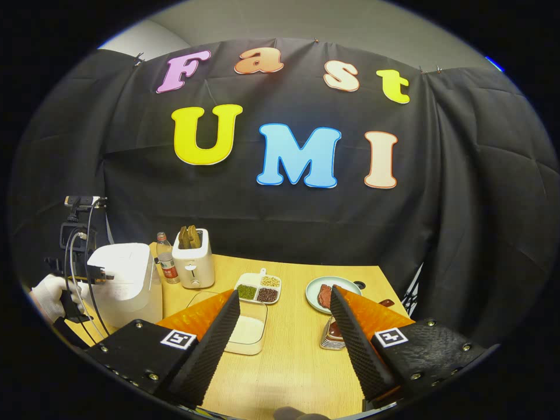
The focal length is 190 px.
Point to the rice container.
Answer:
[247, 333]

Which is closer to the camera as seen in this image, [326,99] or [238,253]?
[326,99]

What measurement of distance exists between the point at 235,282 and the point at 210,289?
0.322 ft

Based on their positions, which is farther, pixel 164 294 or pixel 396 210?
pixel 396 210

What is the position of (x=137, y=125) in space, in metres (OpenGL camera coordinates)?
(-0.727, 0.496, -0.657)

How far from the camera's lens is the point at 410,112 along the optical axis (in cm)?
67.9

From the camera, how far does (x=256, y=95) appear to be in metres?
0.684

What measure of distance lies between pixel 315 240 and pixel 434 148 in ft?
2.748

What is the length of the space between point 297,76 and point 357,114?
0.345 meters

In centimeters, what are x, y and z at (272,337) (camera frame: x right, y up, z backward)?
(-2.2, -38.6, -39.6)

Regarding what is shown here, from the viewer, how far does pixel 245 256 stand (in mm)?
884

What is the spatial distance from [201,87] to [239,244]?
0.894m

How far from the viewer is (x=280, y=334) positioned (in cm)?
40.8

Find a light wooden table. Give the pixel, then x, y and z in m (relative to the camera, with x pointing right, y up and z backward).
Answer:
(294, 350), at (0.035, -0.405, -0.352)

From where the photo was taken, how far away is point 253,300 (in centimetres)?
53.0

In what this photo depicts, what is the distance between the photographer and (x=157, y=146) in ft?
2.350

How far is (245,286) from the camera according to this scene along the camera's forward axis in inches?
23.57

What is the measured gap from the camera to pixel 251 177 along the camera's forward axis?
2.579 feet

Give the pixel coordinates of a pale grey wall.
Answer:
(312, 23)

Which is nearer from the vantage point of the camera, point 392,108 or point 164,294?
point 164,294
